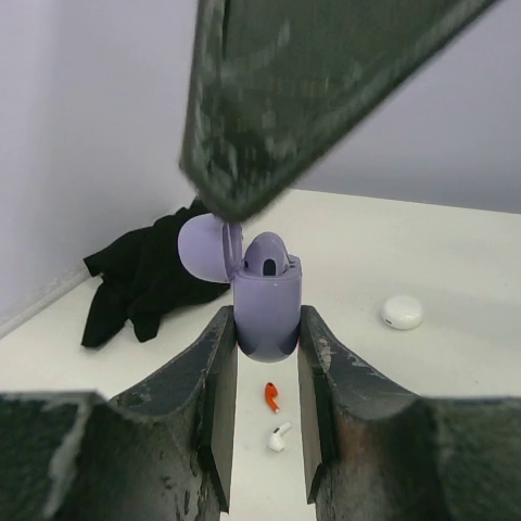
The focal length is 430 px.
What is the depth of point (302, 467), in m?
0.372
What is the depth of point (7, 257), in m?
0.596
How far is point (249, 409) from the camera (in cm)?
43.3
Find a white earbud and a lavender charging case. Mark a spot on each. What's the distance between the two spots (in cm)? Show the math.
White earbud: at (276, 442), depth ≈ 38.8 cm
Lavender charging case: at (264, 277), depth ≈ 12.0 cm
Difference in the image plane ≈ 16.3 cm
Depth difference = 38.8 − 12.0 = 26.8 cm
Straight-line distance = √(difference in the image plane² + depth difference²) = √(16.3² + 26.8²) = 31.4 cm
